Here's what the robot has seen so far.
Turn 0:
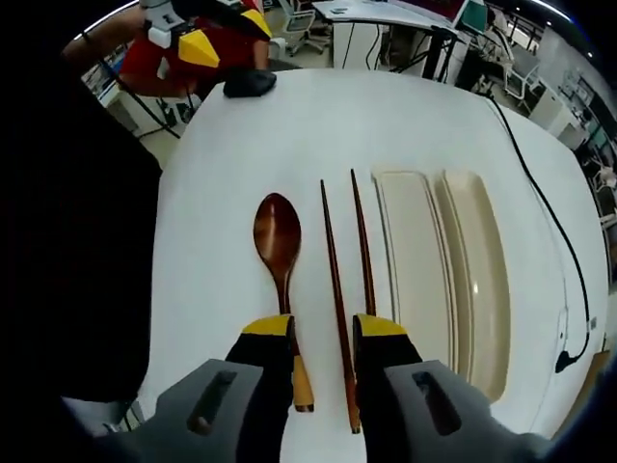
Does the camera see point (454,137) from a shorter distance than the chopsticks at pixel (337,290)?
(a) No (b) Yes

(a) No

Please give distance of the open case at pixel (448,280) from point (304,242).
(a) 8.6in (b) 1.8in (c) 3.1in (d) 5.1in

(d) 5.1in

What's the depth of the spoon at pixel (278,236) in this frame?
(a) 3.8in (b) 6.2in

(b) 6.2in

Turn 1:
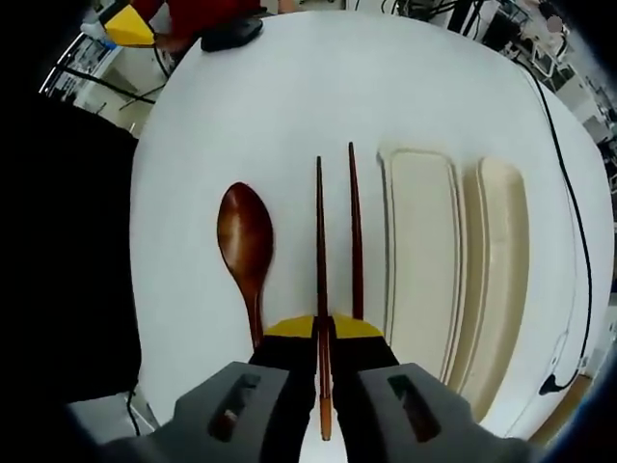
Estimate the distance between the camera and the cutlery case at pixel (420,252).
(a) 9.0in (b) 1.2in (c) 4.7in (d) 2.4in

(c) 4.7in

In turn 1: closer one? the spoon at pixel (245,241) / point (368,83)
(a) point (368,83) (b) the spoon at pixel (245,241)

(b) the spoon at pixel (245,241)

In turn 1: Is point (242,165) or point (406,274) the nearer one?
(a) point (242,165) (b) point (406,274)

(b) point (406,274)

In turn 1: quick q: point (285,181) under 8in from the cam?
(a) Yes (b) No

(a) Yes

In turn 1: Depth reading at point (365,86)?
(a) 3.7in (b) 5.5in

(b) 5.5in

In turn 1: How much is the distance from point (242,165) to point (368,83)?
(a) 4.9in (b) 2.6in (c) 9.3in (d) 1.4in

(a) 4.9in

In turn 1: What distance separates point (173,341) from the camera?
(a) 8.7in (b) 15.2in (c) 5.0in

(c) 5.0in

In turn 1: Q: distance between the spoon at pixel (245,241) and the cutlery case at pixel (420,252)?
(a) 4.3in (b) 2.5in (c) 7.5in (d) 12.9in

(a) 4.3in

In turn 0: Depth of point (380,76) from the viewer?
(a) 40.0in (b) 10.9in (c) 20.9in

(b) 10.9in

